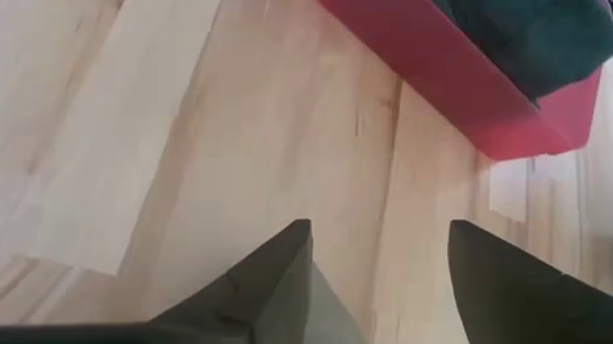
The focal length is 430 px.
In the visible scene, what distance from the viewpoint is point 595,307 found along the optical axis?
0.198 ft

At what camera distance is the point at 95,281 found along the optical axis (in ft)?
0.664

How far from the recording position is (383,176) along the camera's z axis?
285 mm

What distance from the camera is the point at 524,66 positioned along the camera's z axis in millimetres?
258

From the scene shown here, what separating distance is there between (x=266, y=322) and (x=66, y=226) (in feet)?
0.569

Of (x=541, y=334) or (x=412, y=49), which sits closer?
(x=541, y=334)

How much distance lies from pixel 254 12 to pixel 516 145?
0.679 ft

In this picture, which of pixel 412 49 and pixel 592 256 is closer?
pixel 412 49

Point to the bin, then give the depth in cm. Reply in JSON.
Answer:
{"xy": [454, 71], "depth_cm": 27.8}

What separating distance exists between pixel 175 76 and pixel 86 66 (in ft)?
0.141

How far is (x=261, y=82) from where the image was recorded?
26.5 centimetres

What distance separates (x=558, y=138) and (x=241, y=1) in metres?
0.229

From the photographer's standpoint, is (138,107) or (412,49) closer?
(138,107)

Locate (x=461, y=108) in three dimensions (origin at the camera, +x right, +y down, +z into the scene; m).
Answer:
(0.113, -0.047, 0.302)

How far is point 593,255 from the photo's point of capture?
0.360 metres

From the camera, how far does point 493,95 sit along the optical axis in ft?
0.902

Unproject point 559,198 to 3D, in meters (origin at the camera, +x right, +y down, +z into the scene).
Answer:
(0.225, 0.024, 0.359)

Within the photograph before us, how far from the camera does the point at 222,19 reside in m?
0.265
